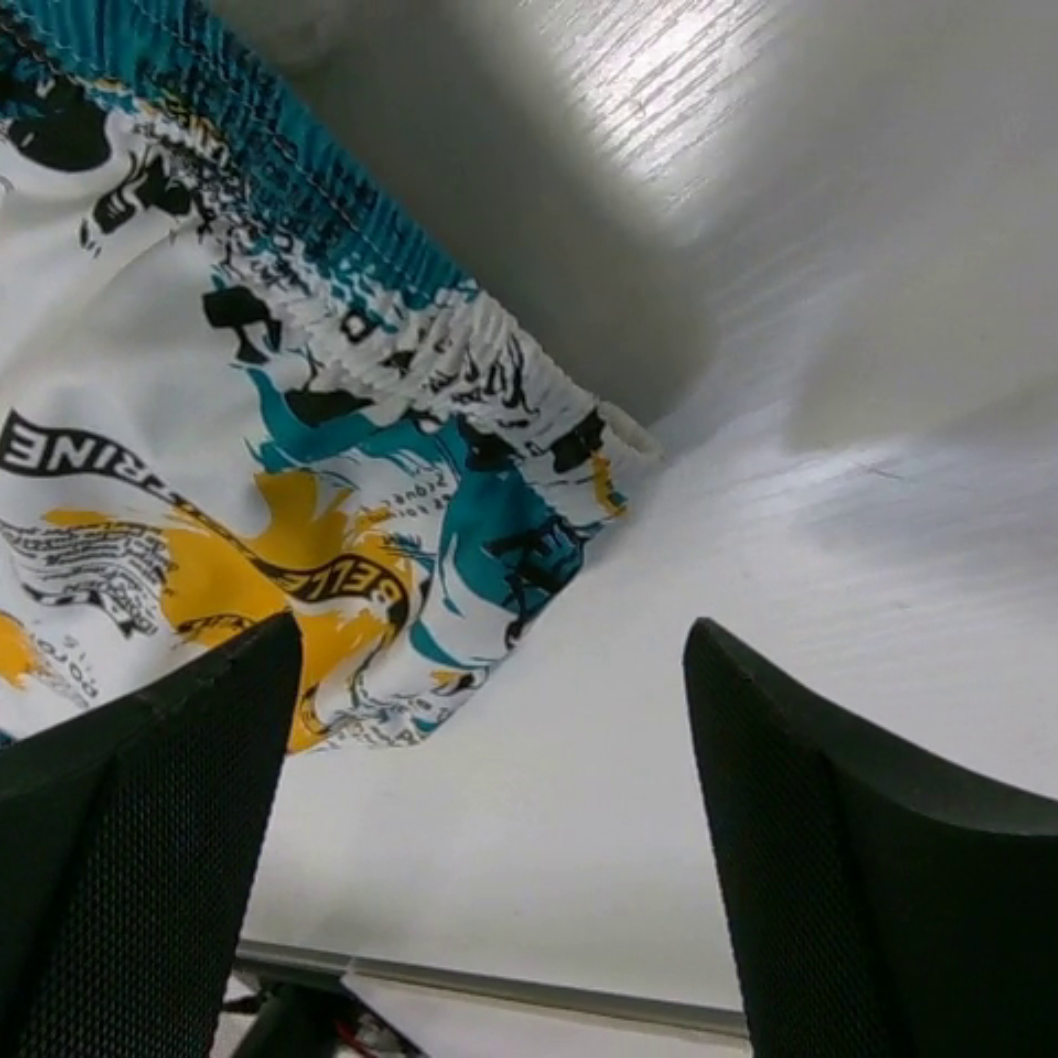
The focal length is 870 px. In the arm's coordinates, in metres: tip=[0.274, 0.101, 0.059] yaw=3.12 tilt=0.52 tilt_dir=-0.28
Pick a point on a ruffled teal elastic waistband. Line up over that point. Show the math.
Ruffled teal elastic waistband: at (164, 49)
Where the gripper would land: (558, 544)
Error right in the picture ~ -0.056 m
Error up in the picture ~ 0.083 m
Picture right, in the arm's axes = (cos(yaw), sin(yaw)) = (cos(3.12), sin(3.12)) = (-1.000, 0.022)
Picture up, in the arm's axes = (-sin(yaw), cos(yaw)) = (-0.022, -1.000)
Move = error right * picture right + error up * picture up = -0.056 * (-1.000, 0.022) + 0.083 * (-0.022, -1.000) = (0.054, -0.084) m
Target = tip + move = (0.274, 0.101) + (0.054, -0.084) = (0.328, 0.017) m
Distance to move = sqrt(0.054**2 + (-0.084)**2) = 0.100 m
Lined up to begin with (within 0.02 m)? 0.100 >= 0.02, so no
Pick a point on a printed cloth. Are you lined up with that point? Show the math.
Printed cloth: at (148, 391)
Where the gripper would land: (558, 544)
Error right in the picture ~ -0.065 m
Error up in the picture ~ 0.032 m
Picture right, in the arm's axes = (cos(yaw), sin(yaw)) = (cos(3.12), sin(3.12)) = (-1.000, 0.022)
Picture up, in the arm's axes = (-sin(yaw), cos(yaw)) = (-0.022, -1.000)
Move = error right * picture right + error up * picture up = -0.065 * (-1.000, 0.022) + 0.032 * (-0.022, -1.000) = (0.064, -0.033) m
Target = tip + move = (0.274, 0.101) + (0.064, -0.033) = (0.338, 0.068) m
Distance to move = sqrt(0.064**2 + (-0.033)**2) = 0.072 m
Lined up (within 0.02 m)? 0.072 >= 0.02, so no
